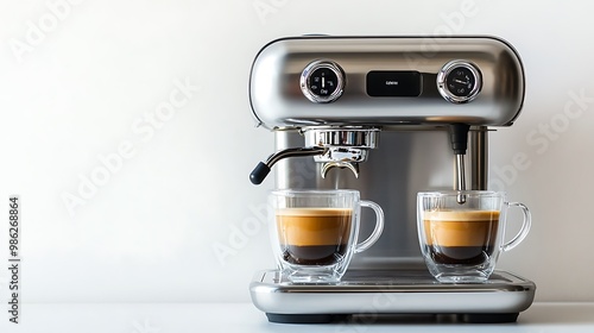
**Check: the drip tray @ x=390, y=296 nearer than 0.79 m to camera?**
no

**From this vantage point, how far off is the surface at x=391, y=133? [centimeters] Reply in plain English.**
The surface at x=391, y=133 sits 143.8 cm from the camera.

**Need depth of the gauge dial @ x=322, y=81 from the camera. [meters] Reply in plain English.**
The gauge dial @ x=322, y=81 appears at a camera distance of 1.332 m.

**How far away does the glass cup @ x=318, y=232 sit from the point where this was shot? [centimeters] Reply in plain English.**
The glass cup @ x=318, y=232 sits 132.6 cm from the camera.

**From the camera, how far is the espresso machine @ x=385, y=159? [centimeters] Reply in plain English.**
The camera is separated from the espresso machine @ x=385, y=159 by 143.8 cm.

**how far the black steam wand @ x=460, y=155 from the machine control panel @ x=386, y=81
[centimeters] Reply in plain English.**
Taking depth into account, the black steam wand @ x=460, y=155 and the machine control panel @ x=386, y=81 are 11.6 cm apart.

